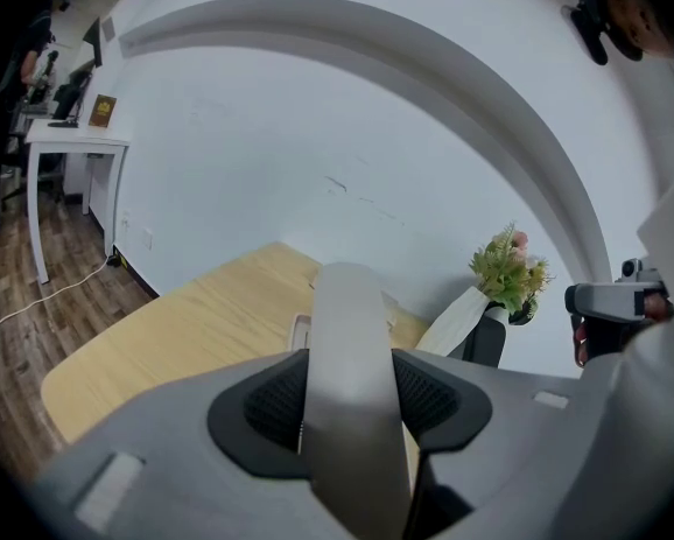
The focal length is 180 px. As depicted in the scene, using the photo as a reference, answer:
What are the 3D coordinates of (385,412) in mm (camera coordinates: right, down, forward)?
(22, 69, 70)

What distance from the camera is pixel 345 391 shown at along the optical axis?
7.6cm

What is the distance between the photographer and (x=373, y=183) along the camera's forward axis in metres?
0.49

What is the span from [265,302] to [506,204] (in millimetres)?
790

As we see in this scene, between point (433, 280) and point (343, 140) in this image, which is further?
point (433, 280)

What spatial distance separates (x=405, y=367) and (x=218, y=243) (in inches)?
29.65

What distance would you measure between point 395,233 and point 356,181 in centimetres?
20.4

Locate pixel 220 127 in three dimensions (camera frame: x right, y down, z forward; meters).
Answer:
(-0.443, -0.521, 0.484)

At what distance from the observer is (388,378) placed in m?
0.08

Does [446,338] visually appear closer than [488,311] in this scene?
Yes

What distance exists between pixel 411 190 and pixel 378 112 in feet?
0.88

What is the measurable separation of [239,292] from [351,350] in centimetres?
28.2

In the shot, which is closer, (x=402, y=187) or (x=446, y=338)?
(x=446, y=338)

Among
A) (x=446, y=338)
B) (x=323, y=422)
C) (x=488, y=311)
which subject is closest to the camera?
(x=323, y=422)

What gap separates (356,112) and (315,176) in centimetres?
24.2

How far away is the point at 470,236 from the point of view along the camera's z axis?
19.40 inches

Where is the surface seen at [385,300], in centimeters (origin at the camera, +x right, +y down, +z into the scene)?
(13.6, 8.7, 48.3)

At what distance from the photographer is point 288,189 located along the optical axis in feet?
1.74

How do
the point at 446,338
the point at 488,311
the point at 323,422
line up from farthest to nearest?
the point at 488,311 → the point at 446,338 → the point at 323,422

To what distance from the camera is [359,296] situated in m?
0.11

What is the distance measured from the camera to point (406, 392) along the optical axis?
0.07 m

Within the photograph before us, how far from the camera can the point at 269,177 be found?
52.5cm

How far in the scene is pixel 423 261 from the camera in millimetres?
541
